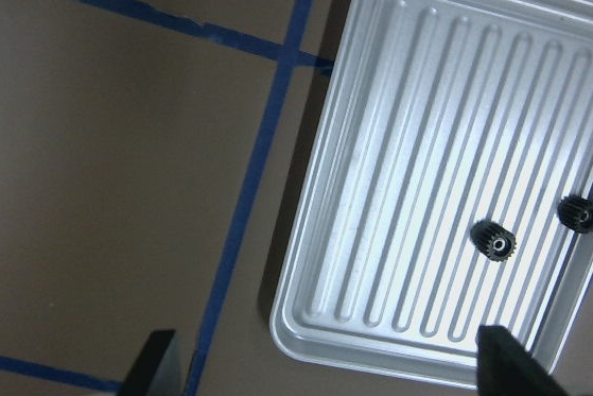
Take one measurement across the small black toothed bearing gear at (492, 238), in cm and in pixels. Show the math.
Physical size ~ 2.2 cm
Opposite edges: (483, 254), (501, 226)
Size in the image = sqrt((501 - 483)**2 + (254 - 226)**2) = 33 px
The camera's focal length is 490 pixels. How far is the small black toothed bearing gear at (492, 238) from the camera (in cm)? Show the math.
Distance from the camera = focal length * physical size / size in the image = 490 * 2.2 / 33 = 32.7 cm
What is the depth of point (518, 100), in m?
0.305
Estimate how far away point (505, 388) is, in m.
0.126
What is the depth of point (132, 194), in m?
0.304
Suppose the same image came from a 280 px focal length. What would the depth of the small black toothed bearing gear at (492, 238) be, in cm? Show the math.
Distance from the camera = focal length * physical size / size in the image = 280 * 2.2 / 33 = 18.7 cm
